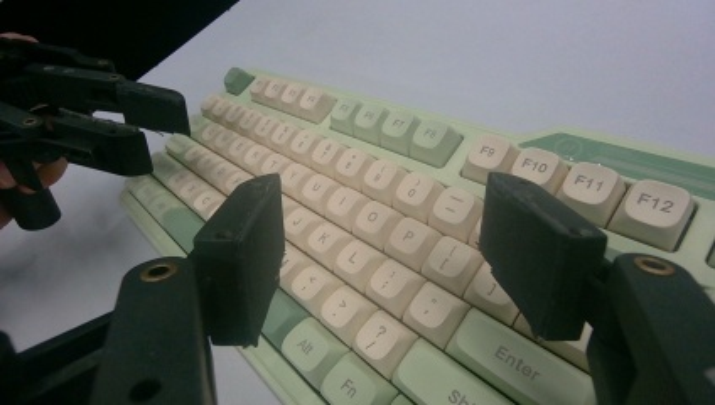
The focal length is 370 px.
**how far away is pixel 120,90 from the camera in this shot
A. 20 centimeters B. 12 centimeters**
A

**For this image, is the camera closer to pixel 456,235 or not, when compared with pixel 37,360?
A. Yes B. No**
B

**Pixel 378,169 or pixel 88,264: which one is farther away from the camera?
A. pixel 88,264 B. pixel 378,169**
A

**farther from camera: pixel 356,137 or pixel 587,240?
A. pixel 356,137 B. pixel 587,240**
A

